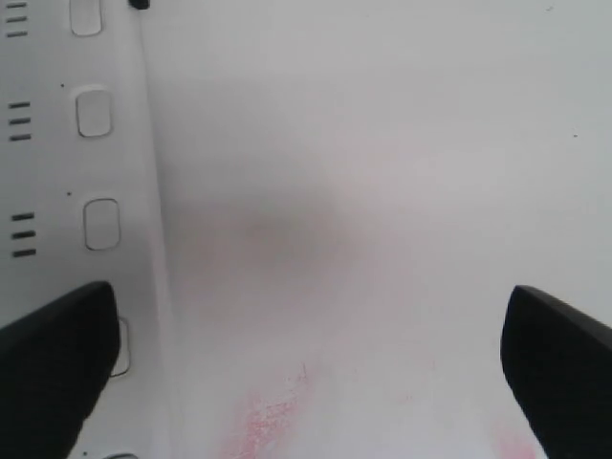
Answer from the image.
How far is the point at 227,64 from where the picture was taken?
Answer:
About 21.4 cm
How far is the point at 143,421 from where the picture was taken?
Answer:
About 15.1 cm
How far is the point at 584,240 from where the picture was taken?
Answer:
About 21.2 cm
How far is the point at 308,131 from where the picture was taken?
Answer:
About 21.1 cm
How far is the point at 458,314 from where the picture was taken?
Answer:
About 19.9 cm
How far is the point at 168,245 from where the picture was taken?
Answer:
About 19.2 cm
